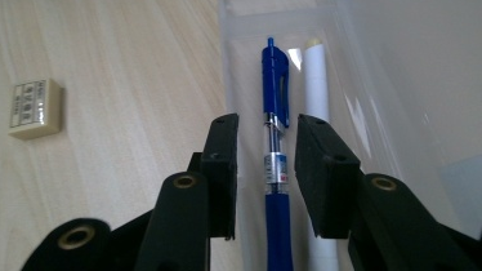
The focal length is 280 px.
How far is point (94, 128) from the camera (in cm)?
16.5
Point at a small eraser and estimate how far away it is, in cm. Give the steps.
Position in the image: (35, 114)
Endpoints: (34, 81), (34, 137)
Size in pixels = 137 - 81 = 56 px
Real size ≈ 3.3 cm
Depth = focal length * real size / size in pixels = 280 * 3.3 / 56 = 16.5 cm
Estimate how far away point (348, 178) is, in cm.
7.1
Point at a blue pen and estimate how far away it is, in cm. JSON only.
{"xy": [275, 57], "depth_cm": 16.6}
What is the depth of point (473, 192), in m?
0.096
